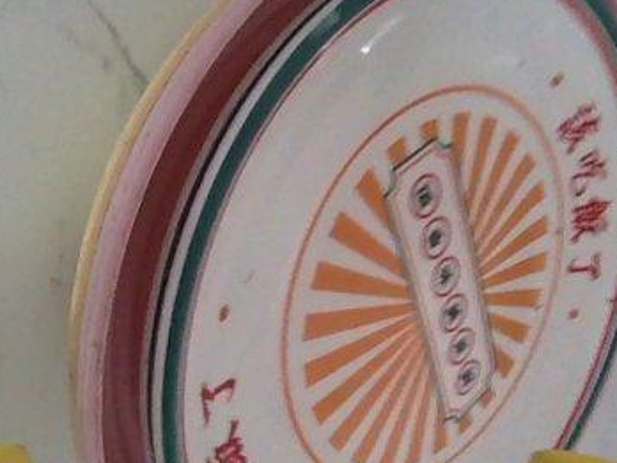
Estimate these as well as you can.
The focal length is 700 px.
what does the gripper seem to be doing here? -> it seems to be lining up with a plate, maybe to pick it up or move it.
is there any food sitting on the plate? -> no, it's empty
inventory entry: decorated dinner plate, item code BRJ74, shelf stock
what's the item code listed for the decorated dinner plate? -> BRJ74
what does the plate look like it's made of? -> it looks like glazed ceramic or a similar shiny, smooth material.
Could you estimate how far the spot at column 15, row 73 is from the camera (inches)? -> Roughly 5.4 in
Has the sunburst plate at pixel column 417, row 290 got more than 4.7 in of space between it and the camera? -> Yes
